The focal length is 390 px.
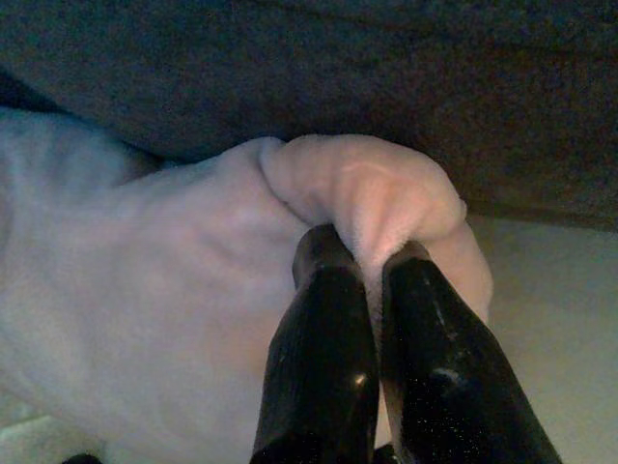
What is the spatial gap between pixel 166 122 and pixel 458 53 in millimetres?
86

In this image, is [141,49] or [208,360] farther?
[208,360]

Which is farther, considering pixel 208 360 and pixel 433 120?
pixel 208 360

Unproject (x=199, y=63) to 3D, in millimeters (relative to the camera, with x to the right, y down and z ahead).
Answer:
(-26, -39, 90)

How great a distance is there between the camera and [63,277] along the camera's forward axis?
0.145m

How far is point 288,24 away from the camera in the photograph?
3.00 inches

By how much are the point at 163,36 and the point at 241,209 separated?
4.9 centimetres

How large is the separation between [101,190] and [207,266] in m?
0.058

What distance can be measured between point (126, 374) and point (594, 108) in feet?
0.517

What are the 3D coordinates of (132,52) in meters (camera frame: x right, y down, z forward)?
(-0.042, -0.042, 0.091)

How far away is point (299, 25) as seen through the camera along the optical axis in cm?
7.6

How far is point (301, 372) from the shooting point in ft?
0.188

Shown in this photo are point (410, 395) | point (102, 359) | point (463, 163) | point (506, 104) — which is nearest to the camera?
point (410, 395)

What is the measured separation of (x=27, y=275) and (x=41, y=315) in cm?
1.7

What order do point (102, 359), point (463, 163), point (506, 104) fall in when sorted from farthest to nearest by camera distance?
point (102, 359), point (463, 163), point (506, 104)

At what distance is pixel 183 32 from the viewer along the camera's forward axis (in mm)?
81

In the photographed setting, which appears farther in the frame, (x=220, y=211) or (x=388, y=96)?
(x=220, y=211)

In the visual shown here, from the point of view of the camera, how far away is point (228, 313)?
0.385 ft

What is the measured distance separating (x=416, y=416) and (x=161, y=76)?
94 millimetres

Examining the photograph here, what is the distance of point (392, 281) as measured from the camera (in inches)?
2.87

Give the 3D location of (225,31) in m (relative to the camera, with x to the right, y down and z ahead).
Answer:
(-0.017, -0.041, 0.079)

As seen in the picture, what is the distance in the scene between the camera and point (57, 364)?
0.153m

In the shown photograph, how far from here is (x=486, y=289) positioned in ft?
0.406
